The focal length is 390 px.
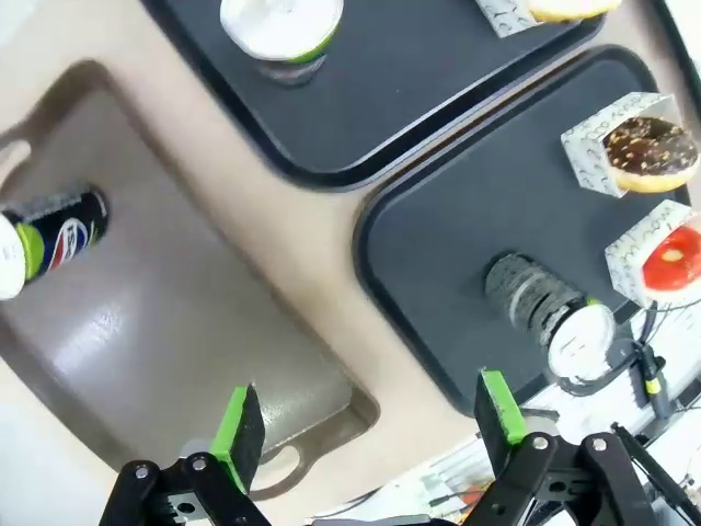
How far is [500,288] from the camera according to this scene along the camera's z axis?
0.300m

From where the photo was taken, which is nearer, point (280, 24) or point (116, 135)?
point (280, 24)

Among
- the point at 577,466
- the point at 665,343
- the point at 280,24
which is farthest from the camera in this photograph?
the point at 665,343

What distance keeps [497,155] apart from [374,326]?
0.174 metres

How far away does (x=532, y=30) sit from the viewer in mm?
253

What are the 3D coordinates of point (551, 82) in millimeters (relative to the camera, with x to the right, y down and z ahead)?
(160, -166, 272)

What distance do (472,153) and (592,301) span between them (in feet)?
0.471

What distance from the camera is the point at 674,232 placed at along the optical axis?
298 millimetres

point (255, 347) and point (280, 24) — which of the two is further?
point (255, 347)

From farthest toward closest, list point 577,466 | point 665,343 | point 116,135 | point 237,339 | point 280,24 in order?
point 665,343, point 237,339, point 116,135, point 280,24, point 577,466

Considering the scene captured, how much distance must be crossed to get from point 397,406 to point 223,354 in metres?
0.170

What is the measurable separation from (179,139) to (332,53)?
12.7 centimetres

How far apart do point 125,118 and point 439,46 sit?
9.46 inches

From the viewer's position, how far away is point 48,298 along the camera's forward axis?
0.922 feet

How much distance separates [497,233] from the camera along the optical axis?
31.6 centimetres

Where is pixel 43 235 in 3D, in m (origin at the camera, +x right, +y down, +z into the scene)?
(-0.181, -0.028, 0.176)

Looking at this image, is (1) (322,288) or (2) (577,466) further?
(1) (322,288)

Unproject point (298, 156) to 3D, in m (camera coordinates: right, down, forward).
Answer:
(-0.043, -0.092, 0.273)

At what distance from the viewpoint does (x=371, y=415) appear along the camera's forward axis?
340 mm

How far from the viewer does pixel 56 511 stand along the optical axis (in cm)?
39.1

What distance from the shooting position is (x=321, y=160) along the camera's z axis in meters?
0.276

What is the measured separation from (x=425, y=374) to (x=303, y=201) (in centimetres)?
19.3

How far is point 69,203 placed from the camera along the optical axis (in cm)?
21.1
